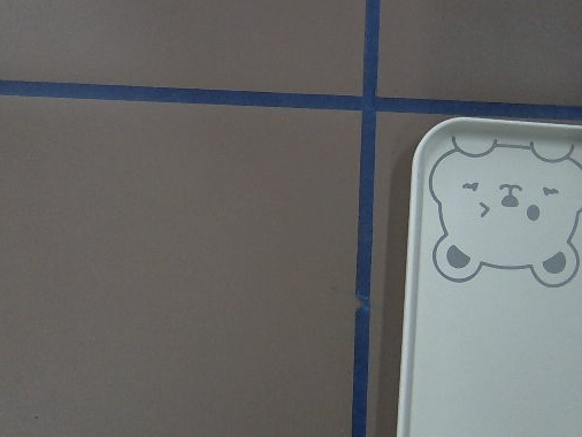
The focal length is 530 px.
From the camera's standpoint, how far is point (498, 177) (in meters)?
0.370

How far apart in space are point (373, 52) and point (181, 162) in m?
0.151

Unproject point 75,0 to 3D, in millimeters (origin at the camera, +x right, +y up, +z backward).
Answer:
(-145, 147, -350)

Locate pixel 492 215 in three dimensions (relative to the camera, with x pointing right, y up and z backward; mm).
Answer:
(138, 2, -370)

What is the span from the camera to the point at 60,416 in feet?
1.161

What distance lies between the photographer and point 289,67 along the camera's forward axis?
361 mm

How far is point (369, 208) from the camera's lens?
366 millimetres

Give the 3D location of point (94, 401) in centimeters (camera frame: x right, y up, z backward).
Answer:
(-13.0, -12.2, -35.5)

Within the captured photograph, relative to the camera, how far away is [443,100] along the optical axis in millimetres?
369

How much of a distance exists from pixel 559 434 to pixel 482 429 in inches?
2.12

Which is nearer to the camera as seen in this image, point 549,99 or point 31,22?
point 31,22

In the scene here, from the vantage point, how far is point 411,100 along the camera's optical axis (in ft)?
1.206

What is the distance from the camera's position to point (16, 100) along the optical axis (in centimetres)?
34.8

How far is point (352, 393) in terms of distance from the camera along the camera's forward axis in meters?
0.368

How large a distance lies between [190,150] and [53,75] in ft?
0.341

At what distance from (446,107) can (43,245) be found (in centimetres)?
28.8

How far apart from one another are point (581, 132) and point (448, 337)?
16.8 centimetres

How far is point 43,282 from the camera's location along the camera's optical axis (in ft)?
1.154

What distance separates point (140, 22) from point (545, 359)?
358 millimetres

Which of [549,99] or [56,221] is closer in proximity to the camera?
[56,221]
